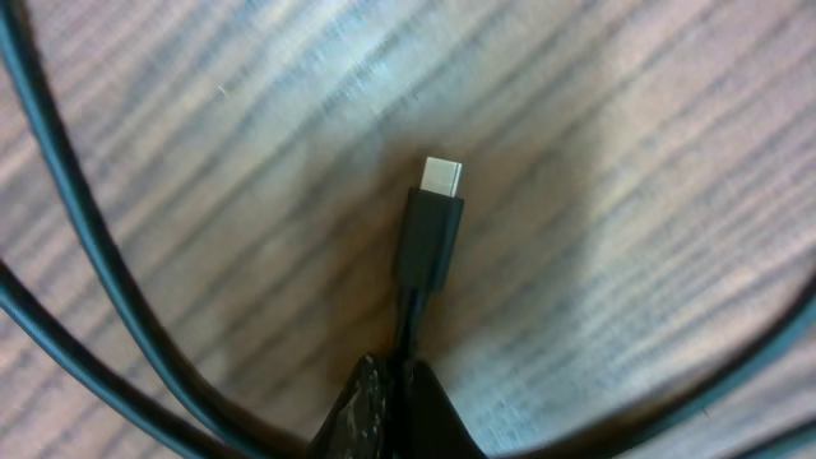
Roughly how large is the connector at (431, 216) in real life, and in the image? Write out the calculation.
Real size ≈ 2.7 cm
Endpoints: (416, 288), (444, 161)
Size in pixels = √((444 - 416)² + (288 - 161)²) = 130 px
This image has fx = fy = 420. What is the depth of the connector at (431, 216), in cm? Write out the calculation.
Depth = focal length × real size / size in pixels = 420 × 2.7 / 130 = 8.7 cm
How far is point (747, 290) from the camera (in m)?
0.097
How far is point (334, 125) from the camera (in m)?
0.092
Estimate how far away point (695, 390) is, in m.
0.100
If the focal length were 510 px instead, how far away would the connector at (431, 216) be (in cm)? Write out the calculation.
Depth = focal length × real size / size in pixels = 510 × 2.7 / 130 = 10.6 cm
